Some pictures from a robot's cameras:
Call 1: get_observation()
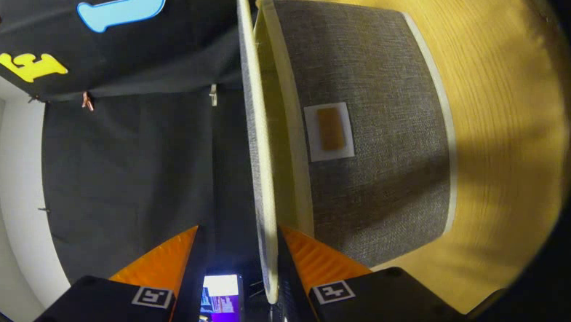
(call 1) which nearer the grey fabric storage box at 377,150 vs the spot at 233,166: the grey fabric storage box at 377,150
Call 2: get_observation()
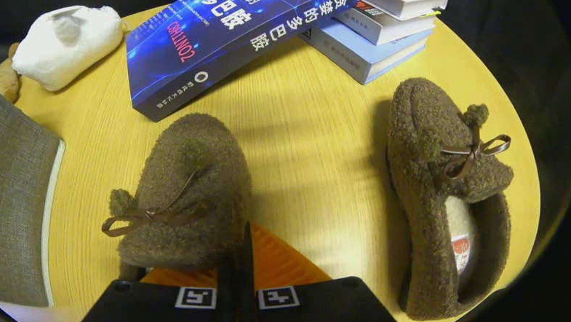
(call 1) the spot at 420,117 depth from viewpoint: 18 centimetres
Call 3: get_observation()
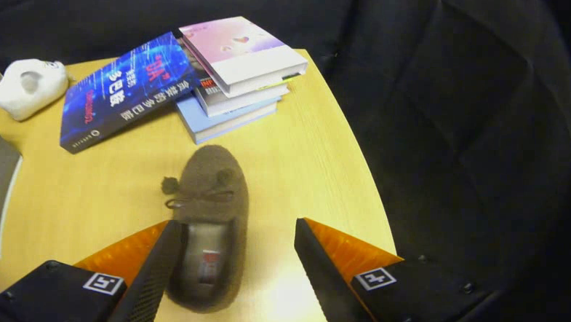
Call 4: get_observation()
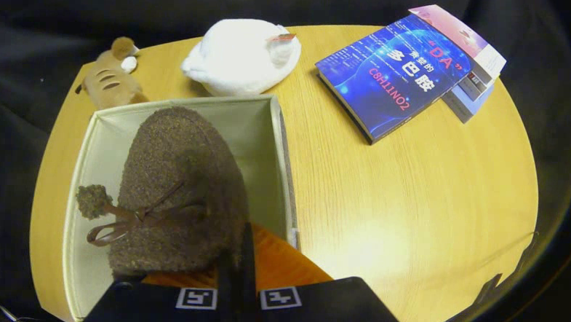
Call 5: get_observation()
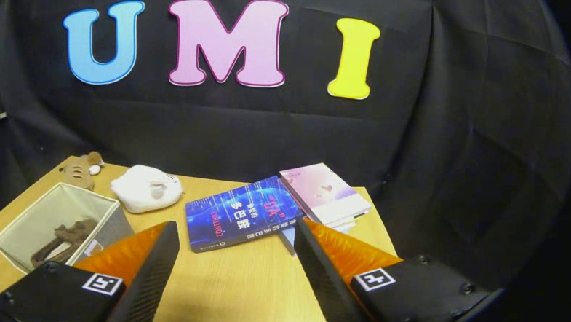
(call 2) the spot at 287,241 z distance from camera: 17 centimetres
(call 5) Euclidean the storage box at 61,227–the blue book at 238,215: 45 centimetres
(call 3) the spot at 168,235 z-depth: 12 centimetres
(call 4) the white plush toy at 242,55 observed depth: 29 centimetres
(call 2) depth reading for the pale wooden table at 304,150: 21 centimetres
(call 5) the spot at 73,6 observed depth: 40 centimetres
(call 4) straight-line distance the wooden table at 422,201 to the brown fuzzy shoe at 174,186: 34 centimetres
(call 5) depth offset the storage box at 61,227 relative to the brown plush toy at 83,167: -26 centimetres
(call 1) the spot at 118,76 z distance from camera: 88 centimetres
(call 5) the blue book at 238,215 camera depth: 55 centimetres
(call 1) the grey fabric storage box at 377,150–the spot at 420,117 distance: 6 centimetres
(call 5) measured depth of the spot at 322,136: 85 centimetres
